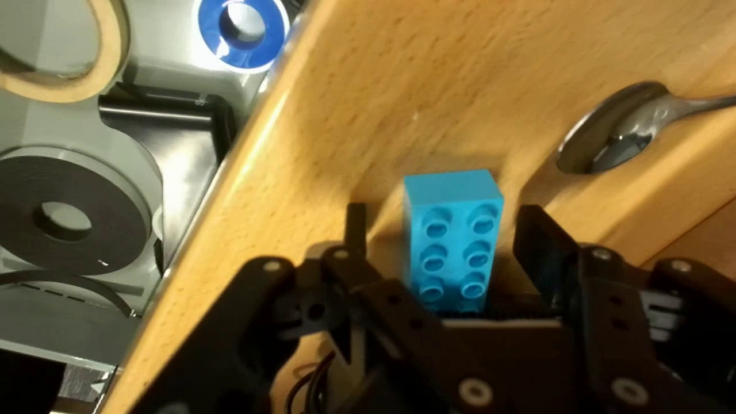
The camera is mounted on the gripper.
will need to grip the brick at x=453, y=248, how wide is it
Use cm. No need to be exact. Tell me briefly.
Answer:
Around 3 cm across.
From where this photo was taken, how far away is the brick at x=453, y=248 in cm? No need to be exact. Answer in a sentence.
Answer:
It's 15 cm away.
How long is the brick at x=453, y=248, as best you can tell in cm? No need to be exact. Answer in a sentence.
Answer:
I'd guess 6 cm.
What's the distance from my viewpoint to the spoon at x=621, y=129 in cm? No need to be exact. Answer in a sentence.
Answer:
It's about 14 cm away.
